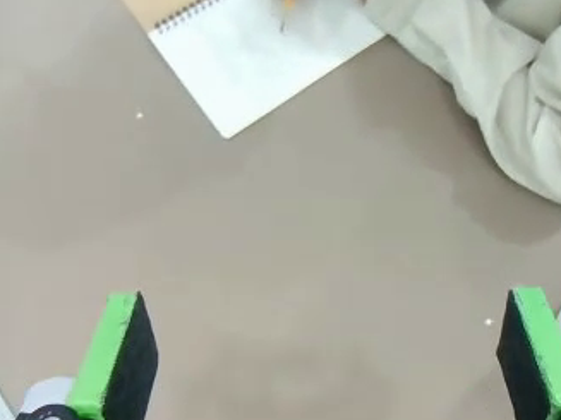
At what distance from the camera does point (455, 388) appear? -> Close to 507 mm.
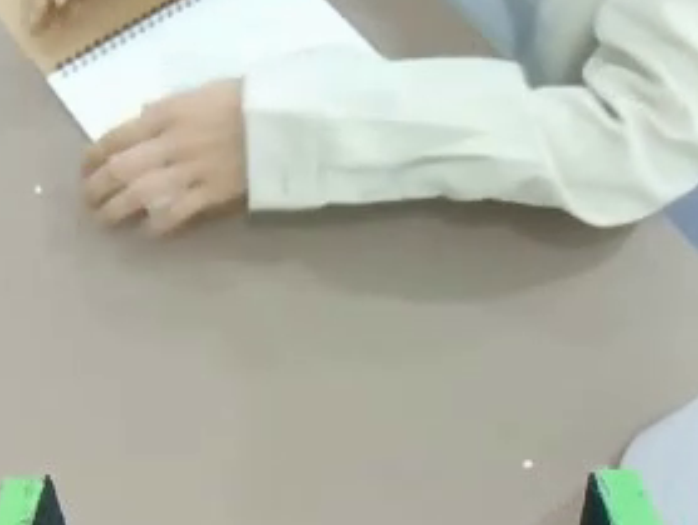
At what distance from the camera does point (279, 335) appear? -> Close to 578 mm.
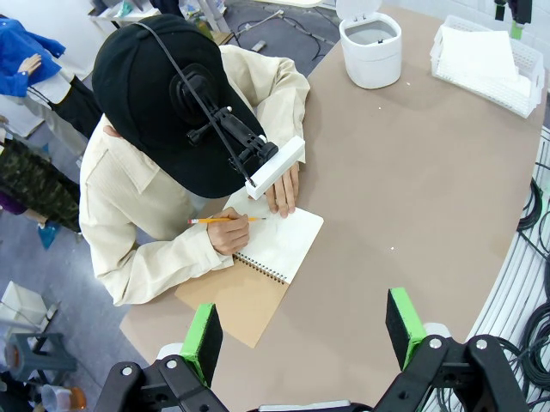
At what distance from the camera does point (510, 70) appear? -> Close to 595 mm.
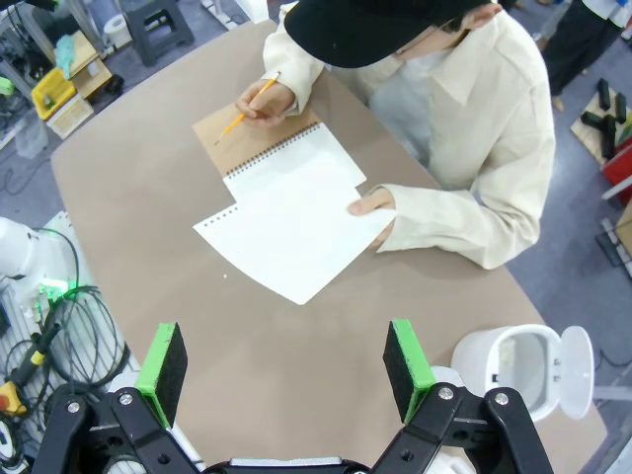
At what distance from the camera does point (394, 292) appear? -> Close to 551 mm.
